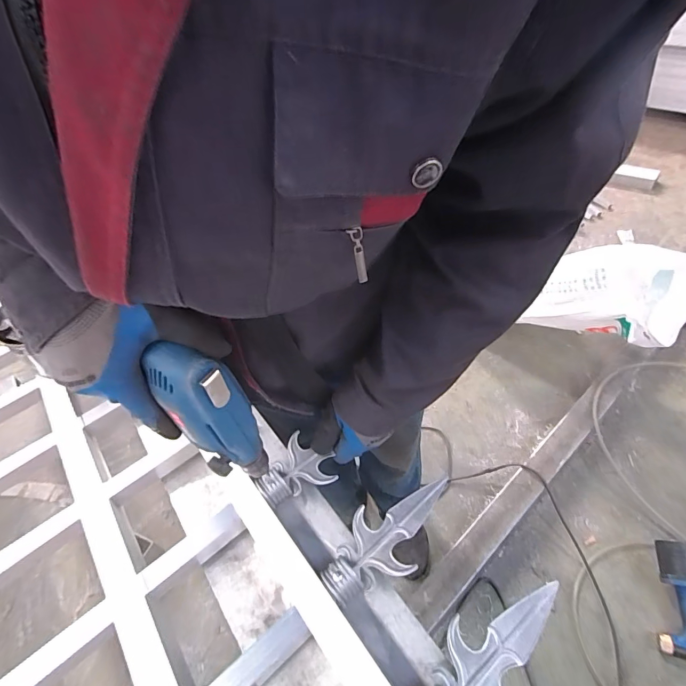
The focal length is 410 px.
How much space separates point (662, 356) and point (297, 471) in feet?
4.508

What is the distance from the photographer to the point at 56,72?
0.137 m

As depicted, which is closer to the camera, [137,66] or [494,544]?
[137,66]

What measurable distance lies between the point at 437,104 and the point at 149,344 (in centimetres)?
26.4

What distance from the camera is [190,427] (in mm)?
349

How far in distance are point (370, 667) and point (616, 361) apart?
4.049 ft

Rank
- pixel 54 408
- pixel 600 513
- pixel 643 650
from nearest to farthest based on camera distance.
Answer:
1. pixel 54 408
2. pixel 643 650
3. pixel 600 513

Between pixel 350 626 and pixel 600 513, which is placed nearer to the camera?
pixel 350 626

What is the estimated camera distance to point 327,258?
0.225m

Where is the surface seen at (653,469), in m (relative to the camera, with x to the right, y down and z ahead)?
(0.876, 0.355, 1.091)

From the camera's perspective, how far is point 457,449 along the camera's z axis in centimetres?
122.4

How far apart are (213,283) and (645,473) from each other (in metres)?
1.282

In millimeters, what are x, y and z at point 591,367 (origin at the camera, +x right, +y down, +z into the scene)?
(803, 78, 1265)

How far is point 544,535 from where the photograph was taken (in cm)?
101.9

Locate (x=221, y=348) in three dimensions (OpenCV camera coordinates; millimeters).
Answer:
(-101, 4, 352)

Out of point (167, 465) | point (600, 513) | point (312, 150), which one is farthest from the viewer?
point (600, 513)

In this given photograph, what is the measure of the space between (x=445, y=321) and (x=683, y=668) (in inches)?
40.55

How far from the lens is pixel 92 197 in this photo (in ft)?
0.553

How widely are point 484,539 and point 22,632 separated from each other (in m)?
1.208

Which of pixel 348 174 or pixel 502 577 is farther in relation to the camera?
pixel 502 577

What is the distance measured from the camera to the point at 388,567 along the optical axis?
413 mm

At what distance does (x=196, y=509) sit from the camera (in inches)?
20.21

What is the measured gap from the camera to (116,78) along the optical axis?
0.440 feet
